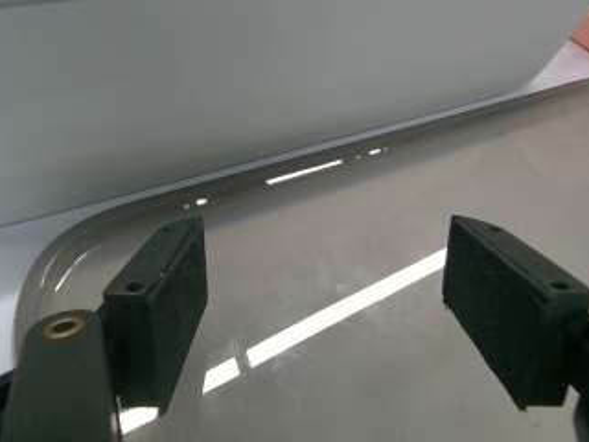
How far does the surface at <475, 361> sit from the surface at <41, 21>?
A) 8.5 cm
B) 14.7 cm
B
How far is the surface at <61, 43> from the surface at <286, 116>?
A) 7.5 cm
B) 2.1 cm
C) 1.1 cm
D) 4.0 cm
A
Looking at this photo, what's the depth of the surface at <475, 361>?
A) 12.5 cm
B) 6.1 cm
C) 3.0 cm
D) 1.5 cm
A
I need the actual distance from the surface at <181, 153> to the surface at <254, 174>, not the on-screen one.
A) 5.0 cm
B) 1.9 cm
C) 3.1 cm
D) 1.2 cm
C
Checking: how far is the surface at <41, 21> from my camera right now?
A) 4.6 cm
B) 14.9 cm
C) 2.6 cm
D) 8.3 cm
D
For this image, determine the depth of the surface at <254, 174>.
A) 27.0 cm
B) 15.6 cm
B
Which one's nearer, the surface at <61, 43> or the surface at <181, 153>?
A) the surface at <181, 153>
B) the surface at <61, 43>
B
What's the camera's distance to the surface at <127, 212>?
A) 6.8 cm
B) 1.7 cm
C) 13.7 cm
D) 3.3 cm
C
